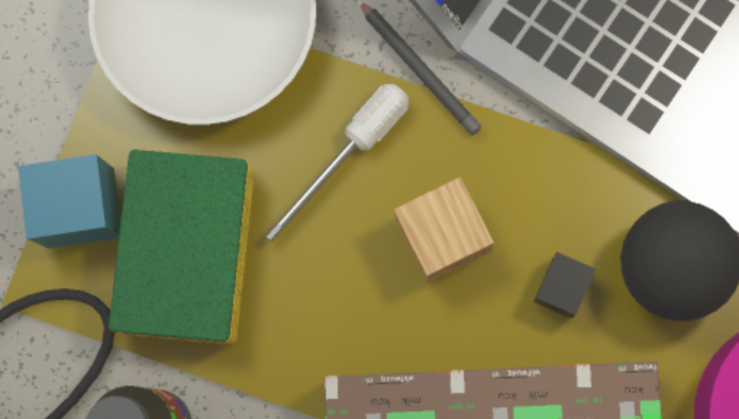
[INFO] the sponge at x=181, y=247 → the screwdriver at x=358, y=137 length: 4.6 in
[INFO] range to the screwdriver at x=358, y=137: 31.4 in
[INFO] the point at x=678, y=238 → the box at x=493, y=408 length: 5.3 in
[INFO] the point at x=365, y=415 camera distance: 29.7 in
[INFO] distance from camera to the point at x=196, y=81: 32.4 in
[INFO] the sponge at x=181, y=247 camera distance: 30.6 in
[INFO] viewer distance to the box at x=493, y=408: 29.6 in
